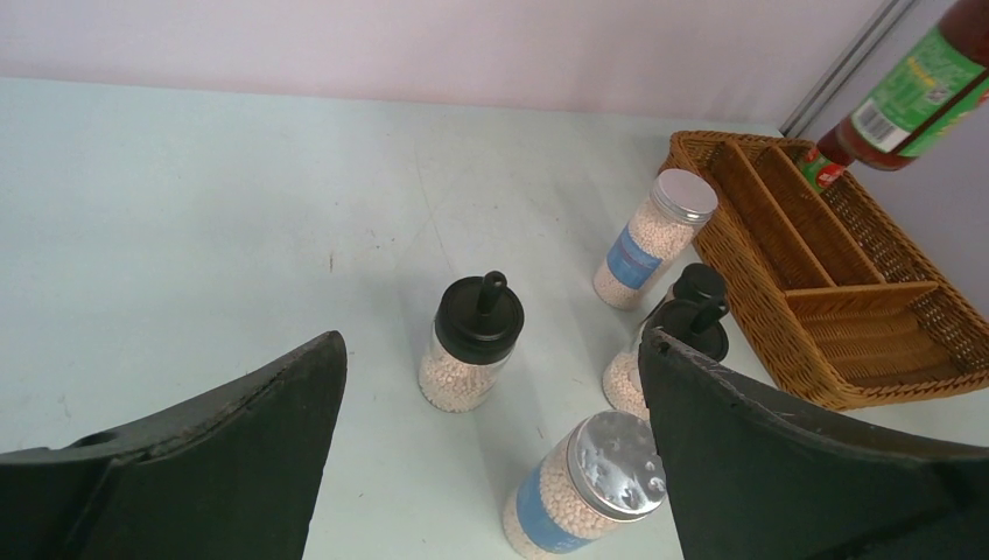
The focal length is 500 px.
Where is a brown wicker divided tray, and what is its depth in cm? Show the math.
Position in the image: (867, 335)
Endpoints: (679, 133), (923, 398)
Size in the image = √((923 - 679)² + (398 - 133)²) = 360 px
Actual size ≈ 40.1 cm
Distance = focal length · actual size / size in the image = 500 · 40.1 / 360 = 55.7 cm
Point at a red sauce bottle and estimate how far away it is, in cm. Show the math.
Position in the image: (932, 90)
Endpoints: (885, 77), (943, 135)
Size in the image = √((943 - 885)² + (135 - 77)²) = 82 px
Actual size ≈ 4.9 cm
Distance = focal length · actual size / size in the image = 500 · 4.9 / 82 = 29.9 cm
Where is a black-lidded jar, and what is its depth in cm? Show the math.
Position in the image: (478, 320)
Endpoints: (433, 327), (510, 355)
Size in the image = √((510 - 433)² + (355 - 327)²) = 82 px
Actual size ≈ 5.8 cm
Distance = focal length · actual size / size in the image = 500 · 5.8 / 82 = 35.4 cm
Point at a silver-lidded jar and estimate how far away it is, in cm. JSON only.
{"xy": [591, 489], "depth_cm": 25.7}
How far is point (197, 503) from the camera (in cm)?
7.4
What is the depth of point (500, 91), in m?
0.700
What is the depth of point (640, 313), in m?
0.539
